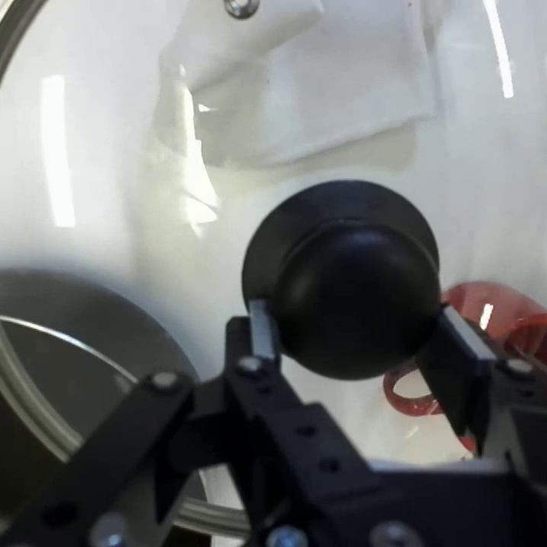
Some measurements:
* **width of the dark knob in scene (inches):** 2.0
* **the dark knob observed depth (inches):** 5.5
